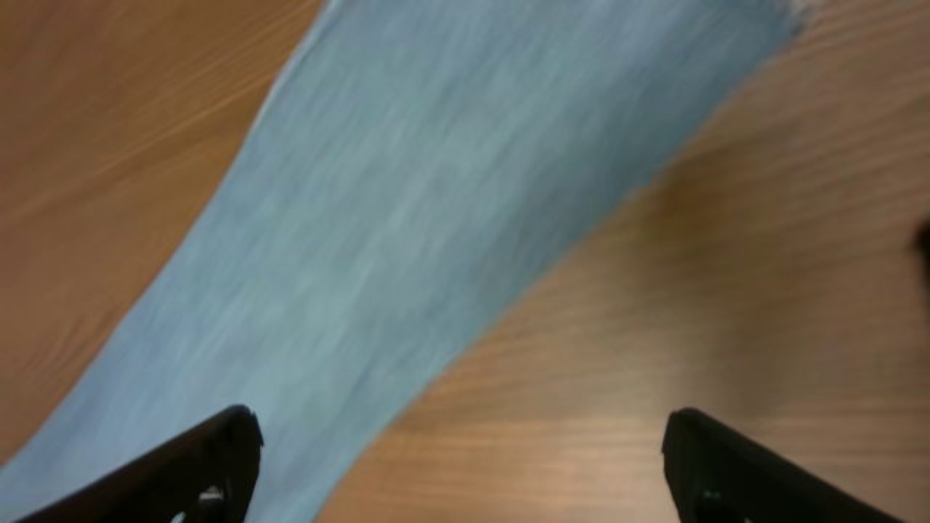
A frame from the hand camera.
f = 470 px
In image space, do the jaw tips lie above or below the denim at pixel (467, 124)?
Below.

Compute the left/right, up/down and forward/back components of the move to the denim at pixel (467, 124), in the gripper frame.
0.2 cm to the right / 3.7 cm up / 15.7 cm forward.

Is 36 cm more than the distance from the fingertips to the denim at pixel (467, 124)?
Yes.

